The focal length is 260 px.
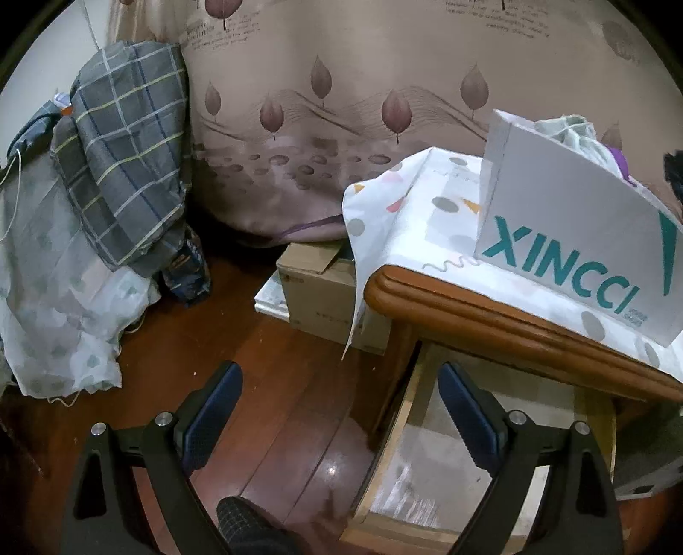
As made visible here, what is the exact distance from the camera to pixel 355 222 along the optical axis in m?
0.47

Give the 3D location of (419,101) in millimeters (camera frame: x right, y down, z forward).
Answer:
(148, -354, 386)

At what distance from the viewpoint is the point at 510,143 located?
126 mm

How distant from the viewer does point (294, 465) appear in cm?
48.6

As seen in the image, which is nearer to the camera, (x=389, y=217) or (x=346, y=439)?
(x=389, y=217)

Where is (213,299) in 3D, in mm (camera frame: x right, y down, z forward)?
(-440, 31, 836)

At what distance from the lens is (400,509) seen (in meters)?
0.23

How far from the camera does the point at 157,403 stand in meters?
0.56

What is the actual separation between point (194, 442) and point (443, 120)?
1.825 ft

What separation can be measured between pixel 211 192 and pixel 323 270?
47.4cm

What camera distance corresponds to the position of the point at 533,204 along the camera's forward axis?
14.3 cm

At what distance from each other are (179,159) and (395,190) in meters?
0.68

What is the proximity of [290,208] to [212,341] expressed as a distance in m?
0.45

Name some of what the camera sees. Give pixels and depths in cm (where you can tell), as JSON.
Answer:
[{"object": "open drawer", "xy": [448, 465], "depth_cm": 26.6}, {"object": "floor", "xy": [265, 384], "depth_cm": 62.6}, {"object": "spotted cloth", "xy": [393, 209]}, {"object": "counter", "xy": [490, 311], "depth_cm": 16.3}]

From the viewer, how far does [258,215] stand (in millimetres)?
697

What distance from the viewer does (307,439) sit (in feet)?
1.74

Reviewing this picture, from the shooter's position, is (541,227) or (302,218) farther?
(302,218)
